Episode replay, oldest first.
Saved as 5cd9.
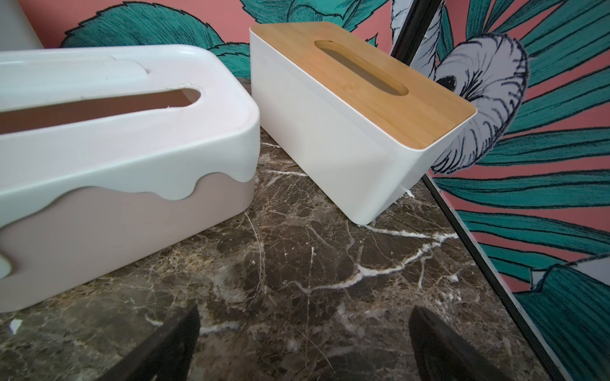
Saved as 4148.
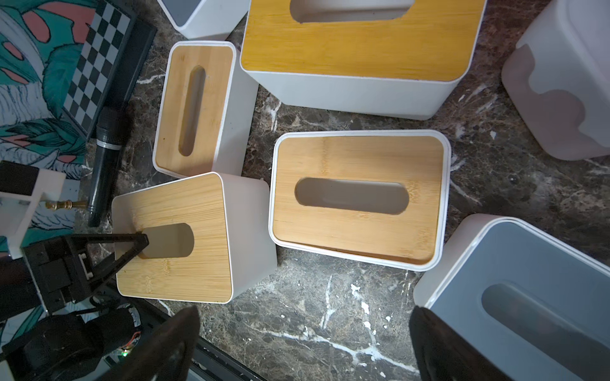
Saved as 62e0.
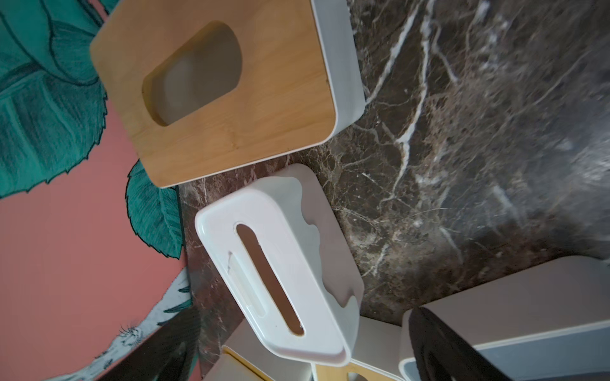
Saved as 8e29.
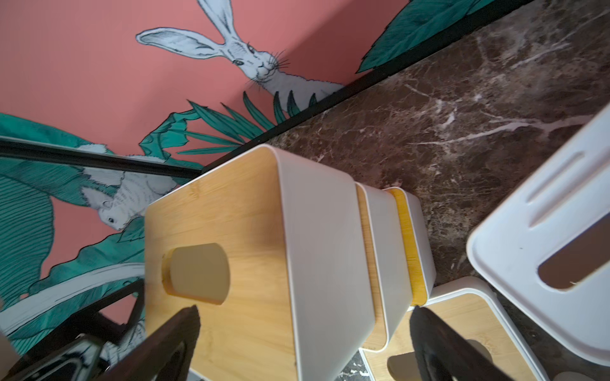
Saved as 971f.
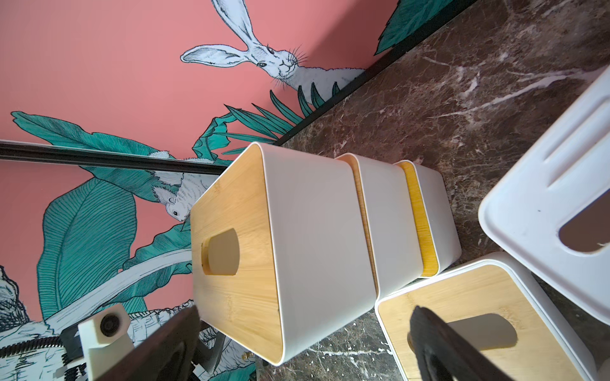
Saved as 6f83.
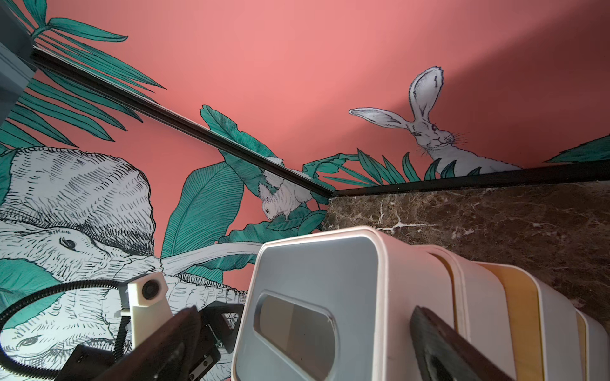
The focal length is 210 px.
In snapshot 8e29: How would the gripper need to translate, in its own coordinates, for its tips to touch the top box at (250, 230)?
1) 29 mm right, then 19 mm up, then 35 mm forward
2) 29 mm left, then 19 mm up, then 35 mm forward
2) 29 mm left, then 19 mm up, then 35 mm forward
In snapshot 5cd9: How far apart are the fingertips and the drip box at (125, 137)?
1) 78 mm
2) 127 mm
2) 127 mm
